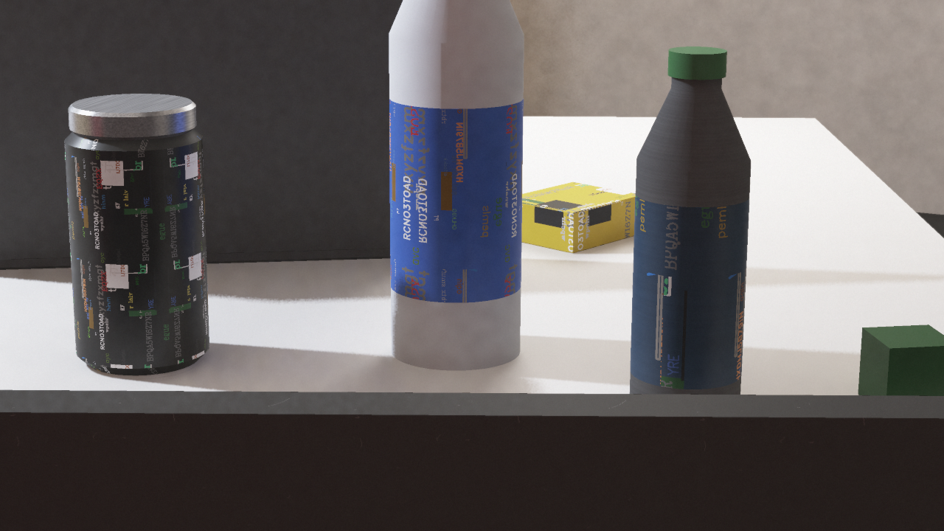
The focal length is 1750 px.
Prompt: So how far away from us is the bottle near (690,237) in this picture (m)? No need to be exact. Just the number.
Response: 0.90

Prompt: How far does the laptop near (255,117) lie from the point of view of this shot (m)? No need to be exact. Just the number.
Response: 1.18

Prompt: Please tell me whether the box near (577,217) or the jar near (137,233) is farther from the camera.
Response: box

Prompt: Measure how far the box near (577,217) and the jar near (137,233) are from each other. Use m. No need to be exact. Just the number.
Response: 0.39

